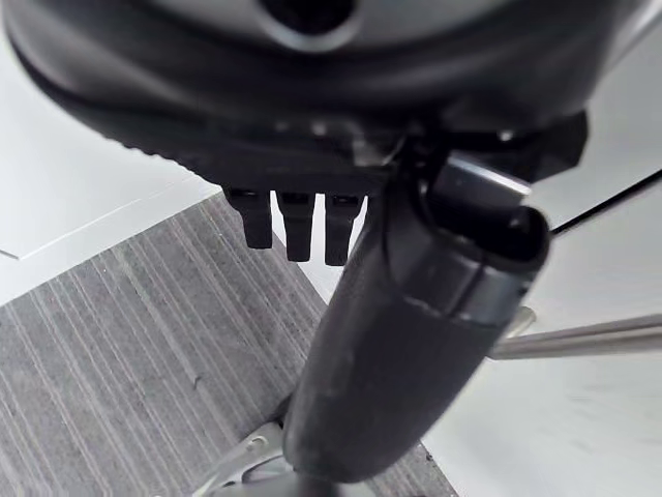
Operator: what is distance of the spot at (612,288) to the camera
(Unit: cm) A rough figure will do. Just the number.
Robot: 13
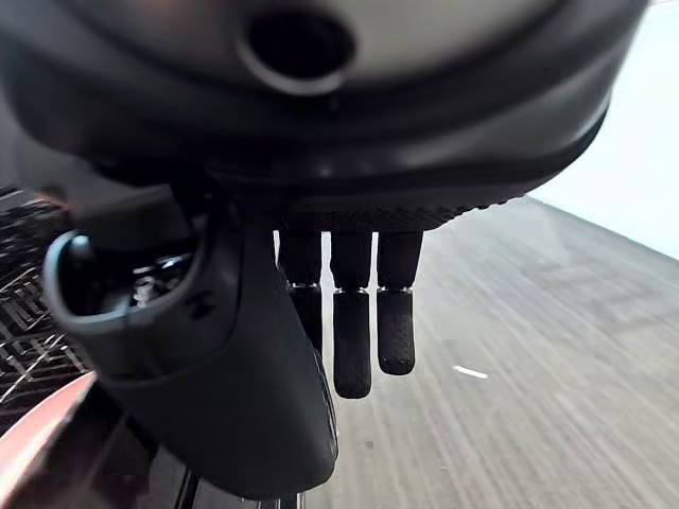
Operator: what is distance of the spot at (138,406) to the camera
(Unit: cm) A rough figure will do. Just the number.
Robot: 6
